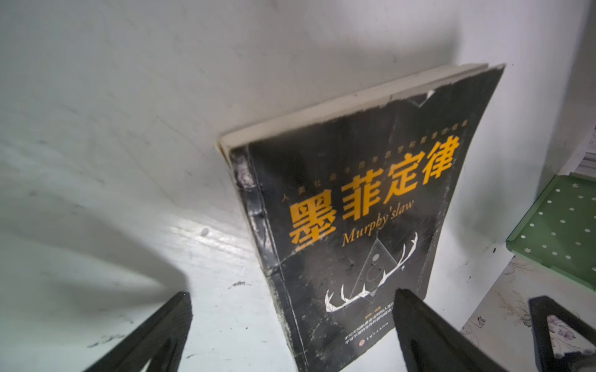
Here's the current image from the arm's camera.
[request] how far ahead of the gripper tips is the cover located at (354, 225) along its axis
Options: 1.2 in | 0.7 in
[reply] 1.2 in
[request] Find the gripper displacement, left-right and up-down in the camera view, that aligns it with the cover located at (354, 225).
Options: 1.3 in right and 0.6 in up | 1.3 in left and 0.6 in up
[reply] 1.3 in right and 0.6 in up
